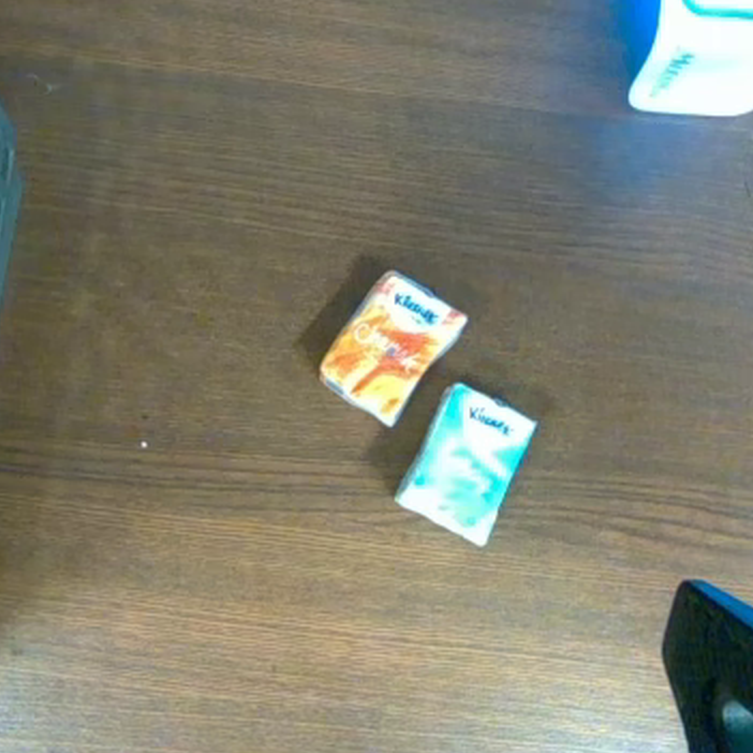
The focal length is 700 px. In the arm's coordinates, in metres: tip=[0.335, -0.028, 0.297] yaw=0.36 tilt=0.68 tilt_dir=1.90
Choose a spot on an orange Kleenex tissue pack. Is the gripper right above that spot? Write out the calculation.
Orange Kleenex tissue pack: at (404, 327)
Where the gripper would land: (310, 559)
Offset right in the picture ≈ 0.051 m
Offset up in the picture ≈ 0.130 m
Picture right, in the arm's axes = (cos(yaw), sin(yaw)) = (cos(0.36), sin(0.36)) = (0.936, 0.352)
Picture up, in the arm's axes = (-sin(yaw), cos(yaw)) = (-0.352, 0.936)
Move = offset right * picture right + offset up * picture up = 0.051 * (0.936, 0.352) + 0.130 * (-0.352, 0.936) = (0.002, 0.140) m
Target = tip + move = (0.335, -0.028) + (0.002, 0.140) = (0.337, 0.112) m
Distance to move = sqrt(0.002^2 + 0.140^2) = 0.140 m
Lined up (within 0.02 m)? 0.140 >= 0.02, so no
